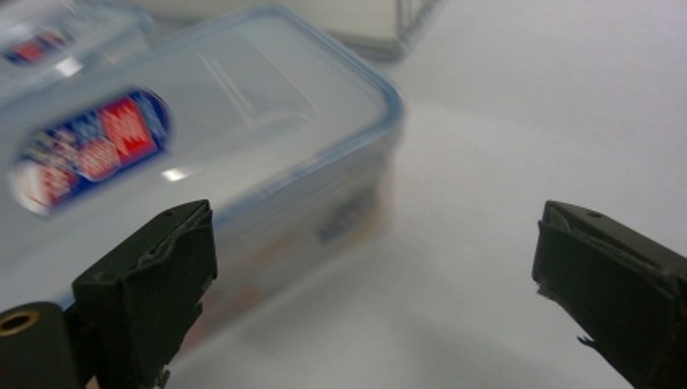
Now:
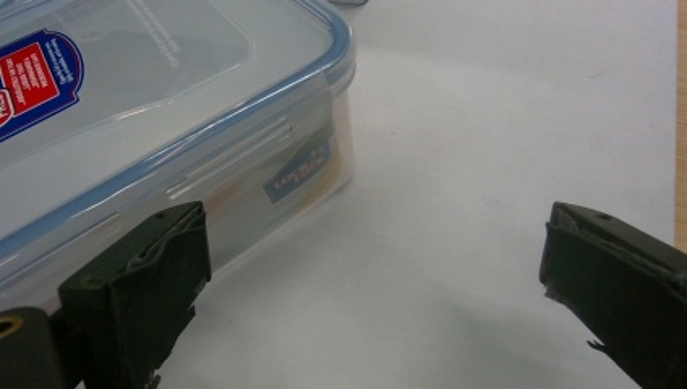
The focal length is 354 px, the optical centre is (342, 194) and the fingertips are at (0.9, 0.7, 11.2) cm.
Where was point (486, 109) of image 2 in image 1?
[516, 161]
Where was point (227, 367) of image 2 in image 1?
out of view
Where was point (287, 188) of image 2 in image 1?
[335, 232]
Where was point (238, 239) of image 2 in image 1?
[288, 276]
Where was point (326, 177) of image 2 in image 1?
[371, 223]
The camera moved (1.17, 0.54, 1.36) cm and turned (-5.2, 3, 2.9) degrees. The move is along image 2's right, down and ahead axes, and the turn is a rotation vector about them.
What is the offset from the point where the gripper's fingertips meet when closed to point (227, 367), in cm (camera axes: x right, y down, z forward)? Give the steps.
In image 1: out of view, so can't triangulate
Estimated depth ≈ 12.8 cm
Right of the camera = (x - centre x) · depth / focal length = (227 - 342) · 12.8 / 354 = -4.2 cm
Down from the camera = (y - centre y) · depth / focal length = (367 - 194) · 12.8 / 354 = 6.3 cm
From the fingertips = (right, down, depth) - fingertips = (-4.2, 6.3, 12.8) - (0.9, 0.7, 11.2) = (-5.1, 5.6, 1.6) cm
Between the fingers? no
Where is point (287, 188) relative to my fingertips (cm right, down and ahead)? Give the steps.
In image 1: (335, 232)
Lens distortion: small
With the camera's turn undone = (335, 232) rotated by (5.2, -3, -2.9) degrees = (318, 201)
Parallax in x = 318 - 287 = 31 px
Pixels from centre = 318 - 342 = -24 px
Depth = (focal length · move right - pixels from centre · move ahead) / parallax = (354 · 1.17 - (-24) · 1.36) / 31 = (414.18 - (-32.64)) / 31 = 446.82 / 31 = 14.4 cm
Right of the camera = (x - centre x) · depth / focal length = (287 - 342) · 14.4 / 354 = -2.2 cm
Down from the camera = (y - centre y) · depth / focal length = (188 - 194) · 14.4 / 354 = -0.2 cm
From the fingertips = (right, down, depth) - fingertips = (-2.2, -0.2, 14.4) - (0.9, 0.7, 11.2) = (-3.1, -0.9, 3.2) cm
Between the fingers? no
